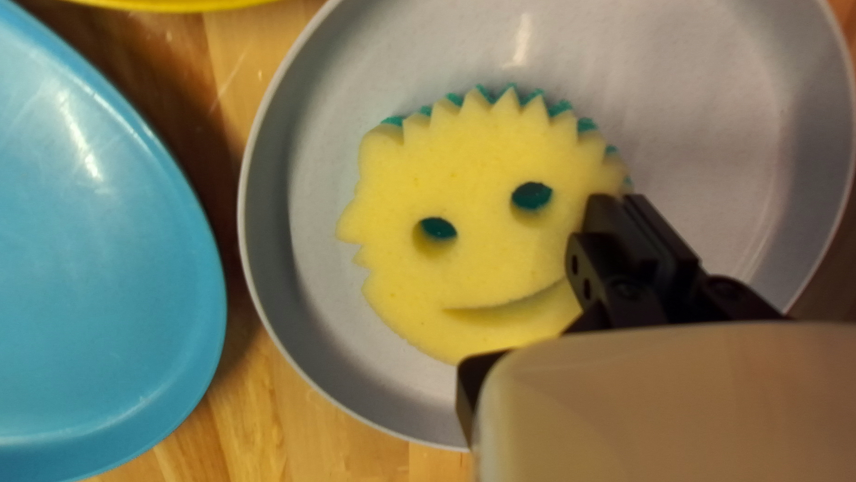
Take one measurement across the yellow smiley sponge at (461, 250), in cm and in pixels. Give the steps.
Physical size ≈ 9.7 cm
Opposite edges: (423, 352), (519, 100)
Size in the image = √((519 - 423)² + (352 - 100)²) = 270 px
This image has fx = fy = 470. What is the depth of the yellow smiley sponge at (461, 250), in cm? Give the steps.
Distance from the camera = focal length × physical size / size in the image = 470 × 9.7 / 270 = 16.9 cm
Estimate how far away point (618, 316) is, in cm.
10.3
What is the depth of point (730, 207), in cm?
22.0
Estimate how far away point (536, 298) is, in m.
0.172
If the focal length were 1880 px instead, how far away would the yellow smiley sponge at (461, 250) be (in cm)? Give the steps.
Distance from the camera = focal length × physical size / size in the image = 1880 × 9.7 / 270 = 67.5 cm
